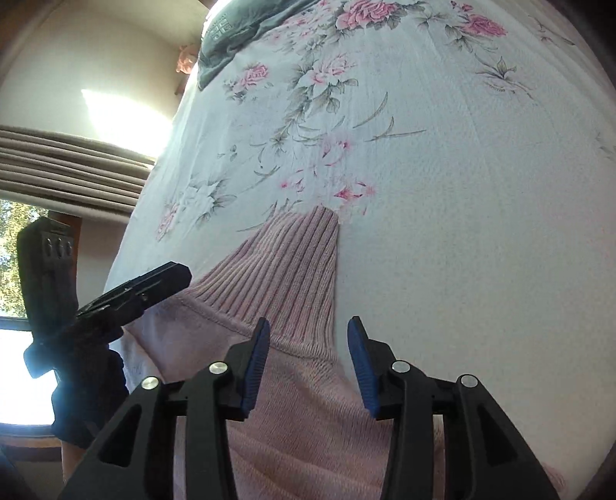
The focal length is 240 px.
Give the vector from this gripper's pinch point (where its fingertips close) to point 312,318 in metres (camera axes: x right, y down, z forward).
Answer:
(0.002, 0.008, 0.053)

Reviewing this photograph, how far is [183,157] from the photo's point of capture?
1.581 ft

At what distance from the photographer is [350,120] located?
0.919ft

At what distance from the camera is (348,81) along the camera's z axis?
0.970 ft

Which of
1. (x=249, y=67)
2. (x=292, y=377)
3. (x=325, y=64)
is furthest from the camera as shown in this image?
(x=249, y=67)

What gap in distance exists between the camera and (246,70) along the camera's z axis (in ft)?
1.45

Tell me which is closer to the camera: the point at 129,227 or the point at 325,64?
the point at 325,64

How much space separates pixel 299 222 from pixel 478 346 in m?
0.20

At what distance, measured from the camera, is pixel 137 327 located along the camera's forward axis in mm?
211

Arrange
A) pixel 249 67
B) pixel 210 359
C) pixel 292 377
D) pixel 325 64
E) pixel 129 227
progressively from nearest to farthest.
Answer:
pixel 292 377
pixel 210 359
pixel 325 64
pixel 249 67
pixel 129 227

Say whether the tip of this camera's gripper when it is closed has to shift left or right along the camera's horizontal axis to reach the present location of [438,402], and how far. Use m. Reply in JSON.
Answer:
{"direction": "right", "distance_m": 0.043}

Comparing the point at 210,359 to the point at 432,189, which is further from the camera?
the point at 432,189

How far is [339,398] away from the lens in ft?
0.41

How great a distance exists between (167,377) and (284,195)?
0.848 ft

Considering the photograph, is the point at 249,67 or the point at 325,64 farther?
the point at 249,67

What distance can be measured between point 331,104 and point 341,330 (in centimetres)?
32.6

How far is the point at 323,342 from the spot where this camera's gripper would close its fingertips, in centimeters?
4.6

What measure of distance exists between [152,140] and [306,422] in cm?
144.1

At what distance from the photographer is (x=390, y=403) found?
2.47 inches

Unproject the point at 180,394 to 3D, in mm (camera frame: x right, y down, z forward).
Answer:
(-44, 46, 64)

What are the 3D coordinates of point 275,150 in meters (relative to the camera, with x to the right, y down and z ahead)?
(-0.054, -0.183, 0.354)

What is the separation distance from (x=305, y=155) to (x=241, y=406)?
31.6 centimetres

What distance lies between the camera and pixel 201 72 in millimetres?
495

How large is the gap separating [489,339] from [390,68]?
0.37 metres

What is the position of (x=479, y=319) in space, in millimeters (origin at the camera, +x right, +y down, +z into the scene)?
(136, 45, 148)

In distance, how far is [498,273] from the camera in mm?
149

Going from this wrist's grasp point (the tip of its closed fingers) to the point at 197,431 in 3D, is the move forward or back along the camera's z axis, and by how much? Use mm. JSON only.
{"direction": "back", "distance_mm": 83}
